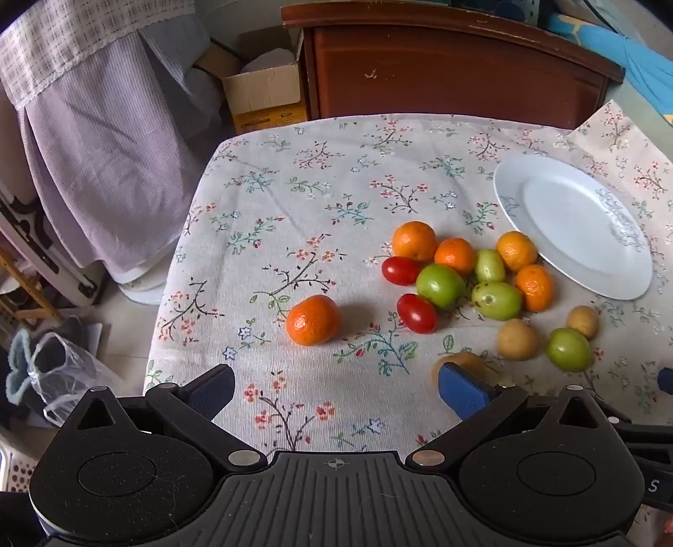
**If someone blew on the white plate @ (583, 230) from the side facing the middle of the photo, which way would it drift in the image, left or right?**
Right.

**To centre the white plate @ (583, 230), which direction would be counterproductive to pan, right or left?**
Left.

